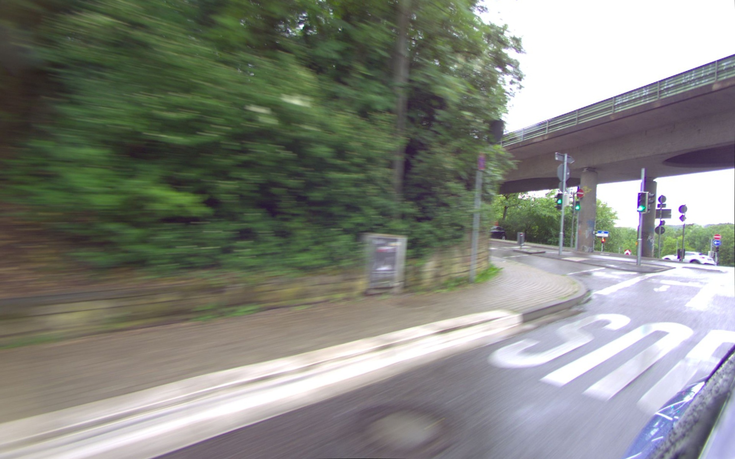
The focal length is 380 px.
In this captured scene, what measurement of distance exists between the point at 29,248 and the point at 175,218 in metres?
1.82

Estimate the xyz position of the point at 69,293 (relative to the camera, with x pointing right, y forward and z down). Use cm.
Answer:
(-307, 398, 69)

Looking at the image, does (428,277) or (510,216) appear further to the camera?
(510,216)

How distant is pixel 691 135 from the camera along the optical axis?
1950 cm

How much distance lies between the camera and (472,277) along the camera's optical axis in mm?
8786

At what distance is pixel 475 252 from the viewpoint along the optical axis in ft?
29.0

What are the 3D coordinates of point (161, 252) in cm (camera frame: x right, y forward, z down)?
(-256, 482, 33)

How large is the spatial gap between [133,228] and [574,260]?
57.9 feet

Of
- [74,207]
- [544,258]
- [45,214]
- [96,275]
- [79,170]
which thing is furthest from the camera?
[544,258]

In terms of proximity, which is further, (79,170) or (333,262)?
(333,262)

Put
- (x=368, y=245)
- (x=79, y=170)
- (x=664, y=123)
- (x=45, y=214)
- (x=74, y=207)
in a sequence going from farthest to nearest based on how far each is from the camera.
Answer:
(x=664, y=123), (x=368, y=245), (x=74, y=207), (x=45, y=214), (x=79, y=170)

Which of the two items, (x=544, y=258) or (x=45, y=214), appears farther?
(x=544, y=258)

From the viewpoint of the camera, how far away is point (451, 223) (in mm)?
8798

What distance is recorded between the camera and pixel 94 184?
4.85 meters

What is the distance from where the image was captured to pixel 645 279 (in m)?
11.8

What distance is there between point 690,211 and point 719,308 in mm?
23193

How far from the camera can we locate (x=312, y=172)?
19.4 feet

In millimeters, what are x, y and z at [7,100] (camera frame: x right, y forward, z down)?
(-7151, 7655, -2429)

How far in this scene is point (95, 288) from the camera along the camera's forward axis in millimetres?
4230

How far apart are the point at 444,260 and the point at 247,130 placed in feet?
15.5

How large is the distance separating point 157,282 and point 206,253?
82cm

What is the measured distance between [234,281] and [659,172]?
3071 centimetres

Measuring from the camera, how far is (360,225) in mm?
6815
